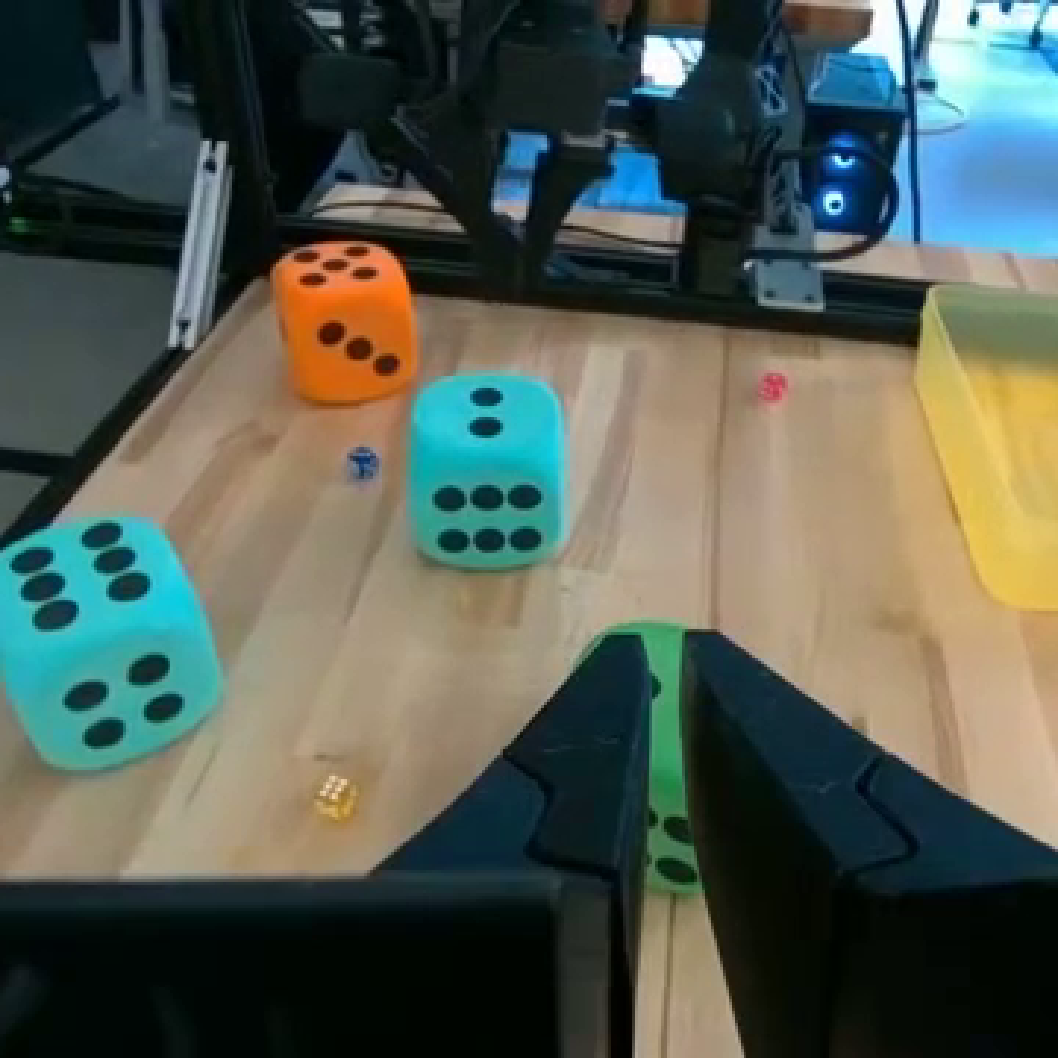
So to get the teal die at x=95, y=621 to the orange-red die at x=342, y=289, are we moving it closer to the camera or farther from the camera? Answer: farther
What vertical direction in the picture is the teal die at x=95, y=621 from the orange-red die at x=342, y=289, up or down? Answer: down
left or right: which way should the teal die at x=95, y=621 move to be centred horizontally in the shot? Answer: right
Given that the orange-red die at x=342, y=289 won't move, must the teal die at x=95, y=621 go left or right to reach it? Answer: right
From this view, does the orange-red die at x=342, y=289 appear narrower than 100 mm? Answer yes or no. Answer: yes
